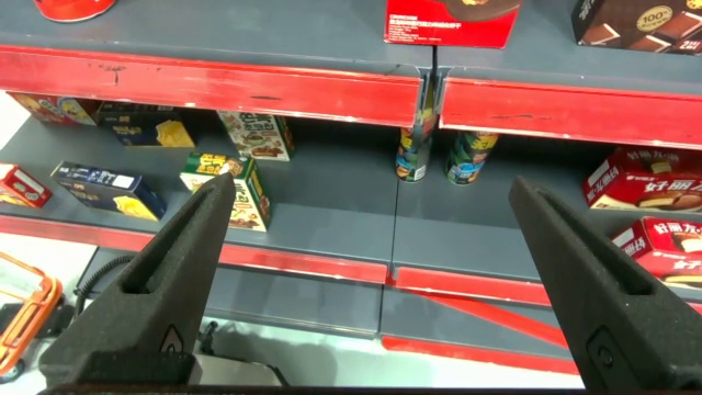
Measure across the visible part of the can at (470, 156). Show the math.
Real size ≈ 6.1 cm
Edge pixels: (453, 147), (484, 163)
Apparent size = √((484 − 453)² + (163 − 147)²) = 35 px
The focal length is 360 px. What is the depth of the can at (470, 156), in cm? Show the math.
Distance from the camera = focal length × real size / apparent size = 360 × 6.1 / 35 = 62.7 cm
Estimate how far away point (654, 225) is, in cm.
53.6
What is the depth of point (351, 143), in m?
0.729
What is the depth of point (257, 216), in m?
0.584
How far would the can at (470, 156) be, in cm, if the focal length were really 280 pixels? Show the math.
Distance from the camera = focal length × real size / apparent size = 280 × 6.1 / 35 = 48.8 cm
